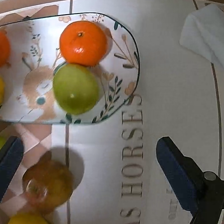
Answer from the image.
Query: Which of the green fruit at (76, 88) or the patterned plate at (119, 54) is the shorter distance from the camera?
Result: The green fruit.
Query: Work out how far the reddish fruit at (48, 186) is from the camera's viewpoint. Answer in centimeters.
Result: Approximately 17.7 centimeters.
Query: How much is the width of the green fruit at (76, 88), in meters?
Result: Approximately 0.053 meters.
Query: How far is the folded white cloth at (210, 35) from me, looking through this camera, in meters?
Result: Approximately 0.228 meters.
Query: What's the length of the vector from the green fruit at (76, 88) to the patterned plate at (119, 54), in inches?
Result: Approximately 3.4 inches.
